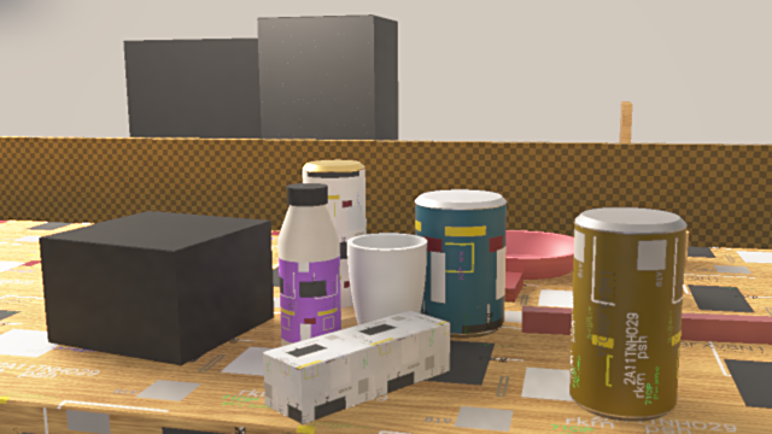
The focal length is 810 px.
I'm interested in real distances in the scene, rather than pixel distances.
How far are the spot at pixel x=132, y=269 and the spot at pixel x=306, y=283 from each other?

5.1 inches

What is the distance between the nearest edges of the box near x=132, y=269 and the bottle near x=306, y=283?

2.0 inches

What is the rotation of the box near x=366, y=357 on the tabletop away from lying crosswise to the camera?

42 degrees

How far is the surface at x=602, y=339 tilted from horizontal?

90 degrees

